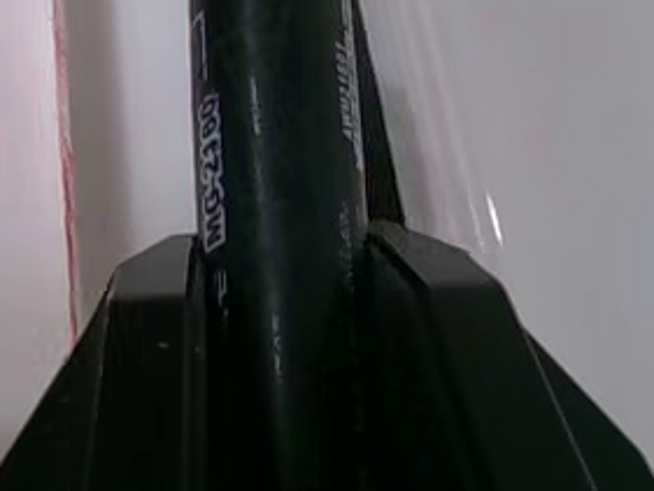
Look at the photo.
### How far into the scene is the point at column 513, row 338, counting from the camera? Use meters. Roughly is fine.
Depth: 0.07 m.

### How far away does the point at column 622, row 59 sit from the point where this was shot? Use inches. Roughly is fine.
I'd say 5 in.

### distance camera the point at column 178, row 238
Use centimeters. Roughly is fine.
Somewhere near 10 cm.

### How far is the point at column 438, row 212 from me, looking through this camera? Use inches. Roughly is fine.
It's about 6 in away.

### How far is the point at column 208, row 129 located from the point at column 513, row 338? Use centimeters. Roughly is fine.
4 cm or so.

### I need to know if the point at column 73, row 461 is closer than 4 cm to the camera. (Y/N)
N.

